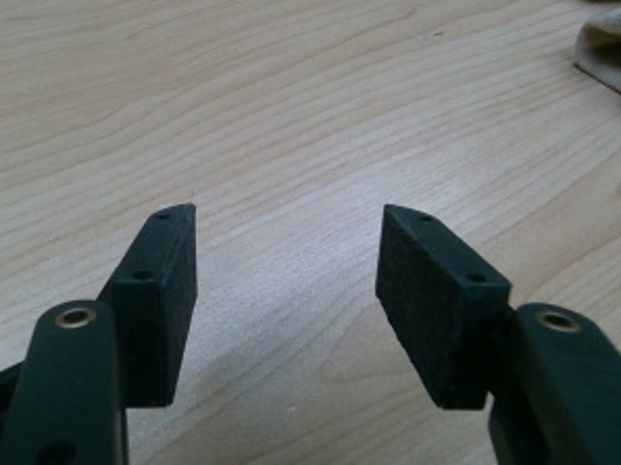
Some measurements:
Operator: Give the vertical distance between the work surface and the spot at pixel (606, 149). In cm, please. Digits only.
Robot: 0.0
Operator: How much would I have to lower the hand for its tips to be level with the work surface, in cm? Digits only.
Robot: 3.0
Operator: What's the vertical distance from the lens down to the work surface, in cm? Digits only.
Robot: 12.6
